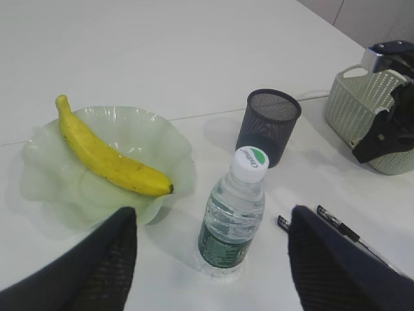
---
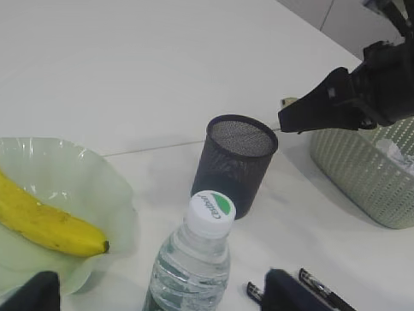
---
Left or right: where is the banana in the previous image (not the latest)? Left
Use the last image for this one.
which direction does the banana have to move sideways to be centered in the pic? Right
